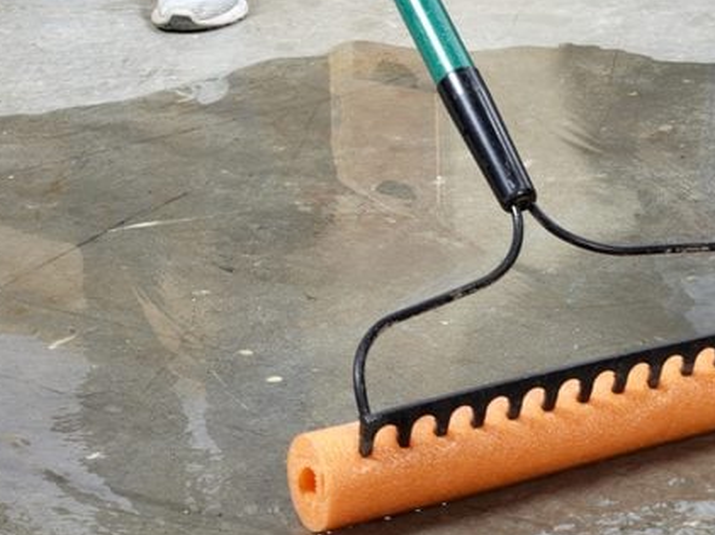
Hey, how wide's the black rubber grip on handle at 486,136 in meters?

0.03

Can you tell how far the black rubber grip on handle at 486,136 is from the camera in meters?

2.35

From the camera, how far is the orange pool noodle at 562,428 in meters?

2.27

